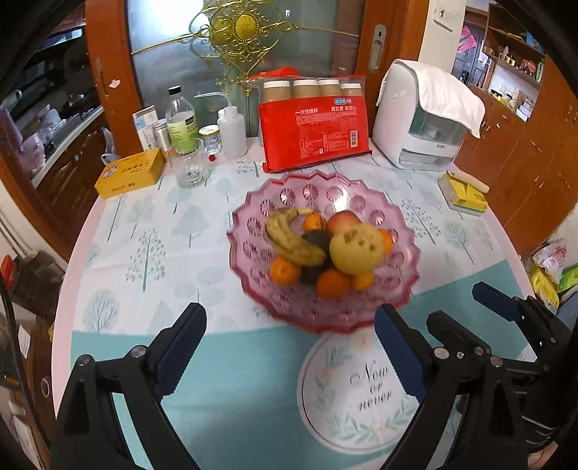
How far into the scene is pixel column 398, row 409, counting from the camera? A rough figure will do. 9 in
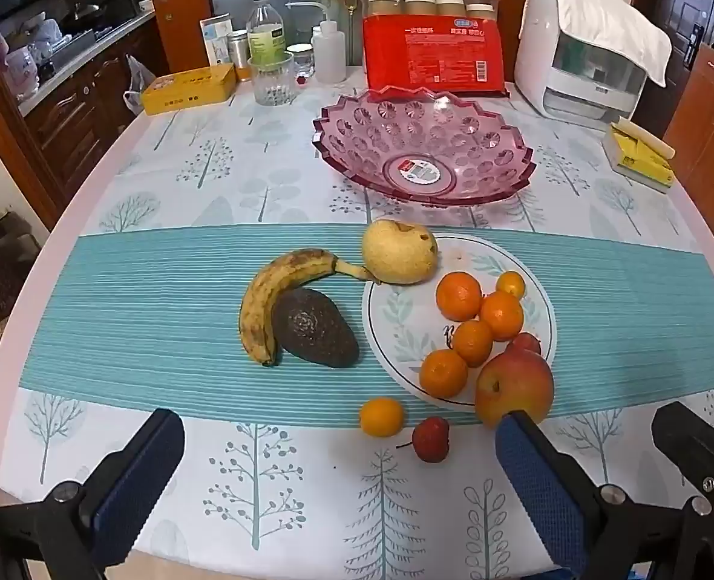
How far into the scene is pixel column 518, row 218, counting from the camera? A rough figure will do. 17 in
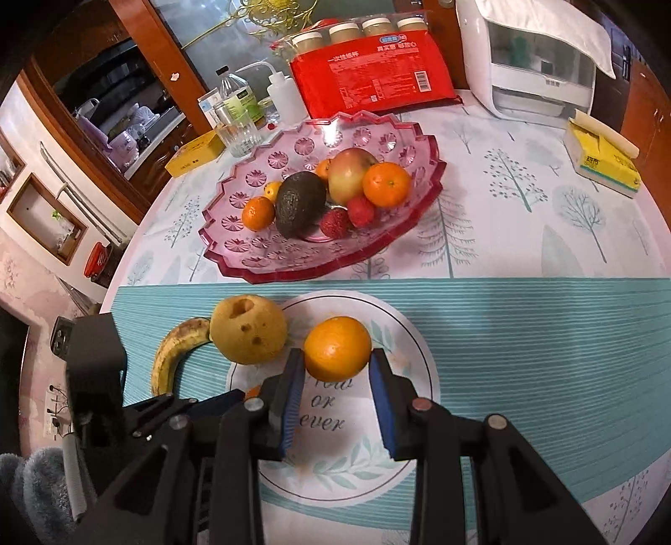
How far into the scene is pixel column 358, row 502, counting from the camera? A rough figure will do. 6 in
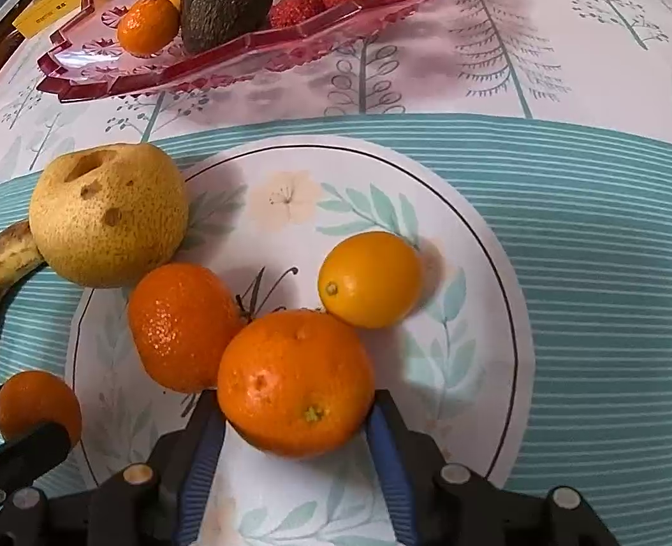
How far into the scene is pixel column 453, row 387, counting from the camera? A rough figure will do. 5 in
